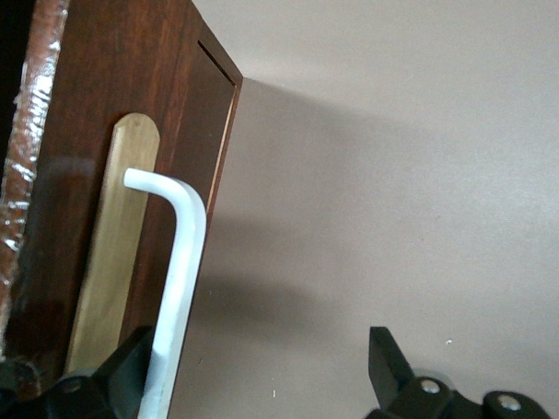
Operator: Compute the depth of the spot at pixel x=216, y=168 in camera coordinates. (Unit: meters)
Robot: approximately 0.281 meters
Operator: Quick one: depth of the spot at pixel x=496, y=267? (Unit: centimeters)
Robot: approximately 25.0 centimeters
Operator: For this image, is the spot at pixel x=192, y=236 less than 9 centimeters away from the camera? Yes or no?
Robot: no
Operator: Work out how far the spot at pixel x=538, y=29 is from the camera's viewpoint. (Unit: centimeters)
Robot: approximately 24.9 centimeters
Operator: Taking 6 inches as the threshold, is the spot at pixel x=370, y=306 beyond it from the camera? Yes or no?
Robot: yes
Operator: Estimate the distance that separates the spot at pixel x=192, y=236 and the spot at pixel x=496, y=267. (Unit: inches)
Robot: approximately 8.9 inches
